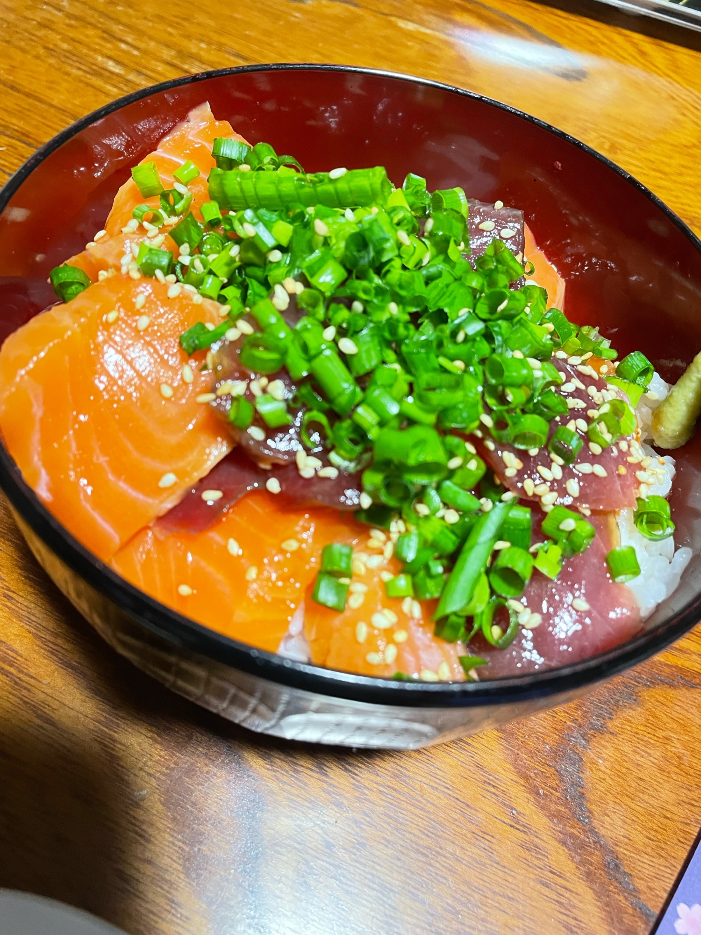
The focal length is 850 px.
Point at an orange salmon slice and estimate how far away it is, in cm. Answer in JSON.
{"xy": [165, 162], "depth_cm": 20.3}
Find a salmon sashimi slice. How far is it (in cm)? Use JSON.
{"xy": [237, 566], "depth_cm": 16.5}
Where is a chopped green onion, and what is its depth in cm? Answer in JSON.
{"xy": [472, 560], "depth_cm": 16.1}
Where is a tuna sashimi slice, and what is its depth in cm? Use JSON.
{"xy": [568, 612], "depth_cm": 16.8}
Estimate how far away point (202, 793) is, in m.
0.178
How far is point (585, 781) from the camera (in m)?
0.190
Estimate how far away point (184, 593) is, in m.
0.162
